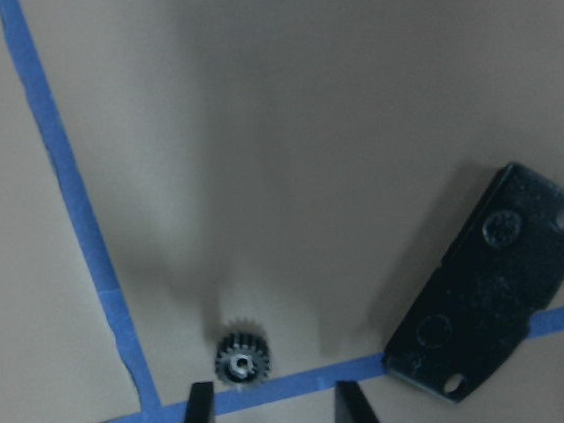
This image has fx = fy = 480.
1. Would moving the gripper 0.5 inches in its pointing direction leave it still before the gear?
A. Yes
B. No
A
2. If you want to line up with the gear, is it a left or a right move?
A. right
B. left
B
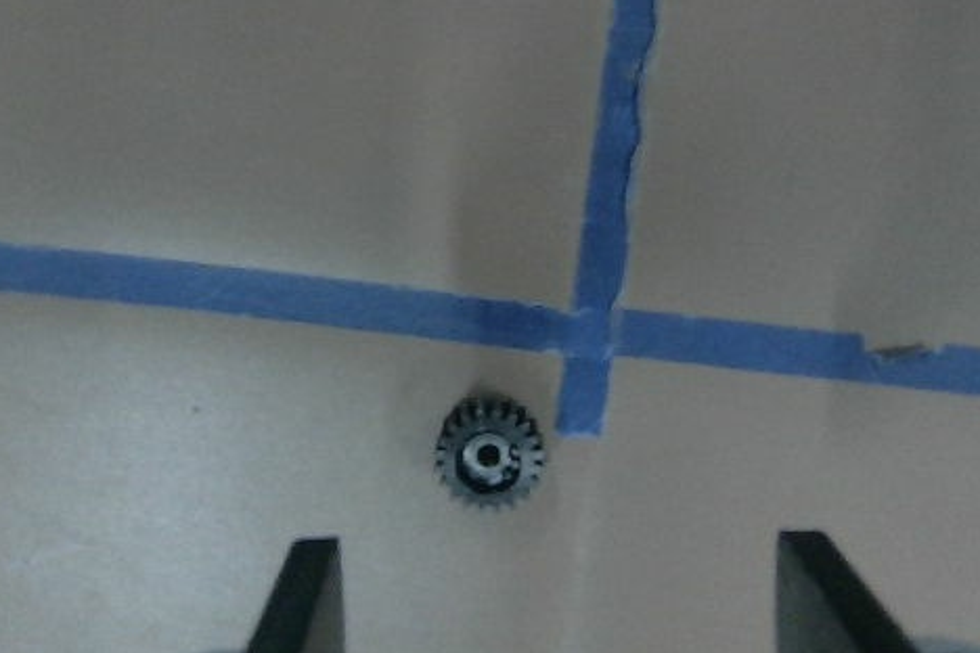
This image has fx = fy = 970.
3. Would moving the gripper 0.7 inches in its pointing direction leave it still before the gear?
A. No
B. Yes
B
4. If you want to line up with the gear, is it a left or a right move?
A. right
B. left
B
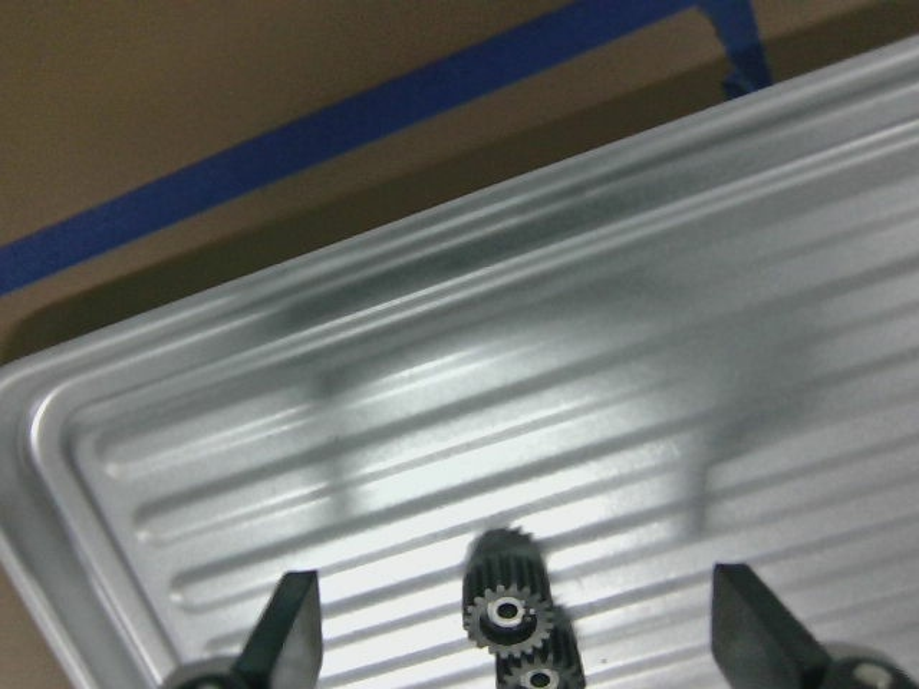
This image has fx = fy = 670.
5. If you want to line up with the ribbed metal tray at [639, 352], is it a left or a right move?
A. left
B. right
B
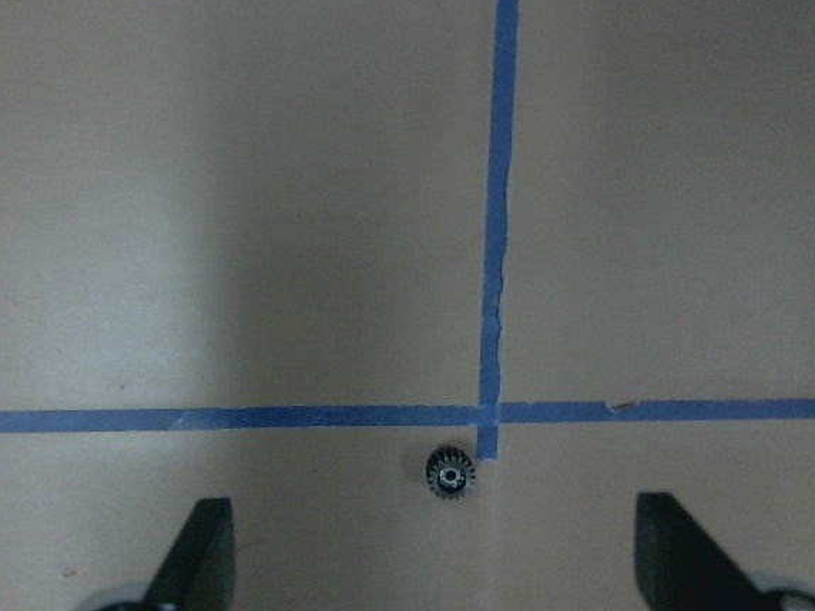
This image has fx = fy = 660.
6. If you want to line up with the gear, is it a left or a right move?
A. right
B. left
A
